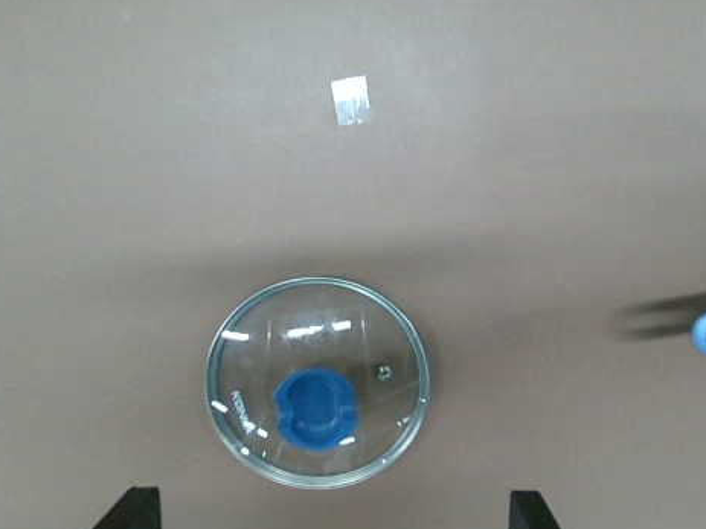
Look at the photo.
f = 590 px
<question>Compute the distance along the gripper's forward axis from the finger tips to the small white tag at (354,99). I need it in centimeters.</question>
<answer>26.6 cm</answer>
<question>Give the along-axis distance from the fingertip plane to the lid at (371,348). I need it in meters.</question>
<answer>0.284 m</answer>
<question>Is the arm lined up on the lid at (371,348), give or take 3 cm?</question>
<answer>yes</answer>
